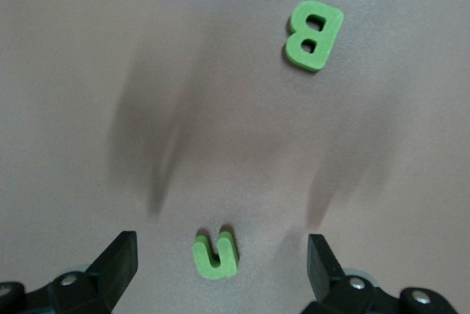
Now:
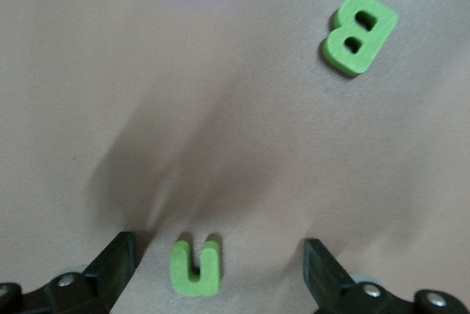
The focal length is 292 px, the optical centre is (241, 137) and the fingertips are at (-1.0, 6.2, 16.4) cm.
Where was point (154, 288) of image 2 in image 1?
[185, 277]
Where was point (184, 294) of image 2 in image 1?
[210, 278]
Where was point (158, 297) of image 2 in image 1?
[191, 284]
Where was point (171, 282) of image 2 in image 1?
[198, 270]
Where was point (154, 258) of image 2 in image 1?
[180, 253]
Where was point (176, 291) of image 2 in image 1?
[204, 277]
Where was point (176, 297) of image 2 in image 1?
[205, 282]
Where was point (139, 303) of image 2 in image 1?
[176, 292]
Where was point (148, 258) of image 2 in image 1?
[176, 254]
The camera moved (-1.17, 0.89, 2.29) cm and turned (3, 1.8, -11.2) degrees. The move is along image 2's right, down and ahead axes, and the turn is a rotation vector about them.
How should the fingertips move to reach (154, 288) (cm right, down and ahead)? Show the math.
Match in image 1: (185, 277)
Lens distortion: small
Without the rotation = (185, 277) rotated by (-3, -1.8, 11.2) degrees = (145, 282)
Shift in x = 145 - 154 = -9 px, too small to triangulate
Estimated depth ≈ 14.5 cm
Right of the camera = (x - centre x) × depth / focal length = (154 - 241) × 14.5 / 292 = -4.3 cm
Down from the camera = (y - centre y) × depth / focal length = (288 - 137) × 14.5 / 292 = 7.5 cm
Offset = (right, down, depth) - fingertips = (-4.3, 7.5, 14.5) - (-1.0, 6.2, 16.4) = (-3.3, 1.3, -1.9) cm
Between the fingers? maybe
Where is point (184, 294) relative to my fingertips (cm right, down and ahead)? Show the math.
Match in image 1: (210, 278)
Lens distortion: small
Without the rotation = (210, 278) rotated by (-3, -1.8, 11.2) degrees = (171, 288)
Shift in x = 171 - 184 = -13 px
Pixels from centre = 171 - 241 = -70 px
Depth = (focal length × move right - pixels from centre × move ahead) / shift = (292 × (-1.17) - (-70) × 2.29) / (-13) = (-341.64 - (-160.3)) / (-13) = -181.34 / (-13) = 13.9 cm
Right of the camera = (x - centre x) × depth / focal length = (184 - 241) × 13.9 / 292 = -2.7 cm
Down from the camera = (y - centre y) × depth / focal length = (294 - 137) × 13.9 / 292 = 7.5 cm
Offset = (right, down, depth) - fingertips = (-2.7, 7.5, 13.9) - (-1.0, 6.2, 16.4) = (-1.7, 1.3, -2.5) cm
Between the fingers? maybe
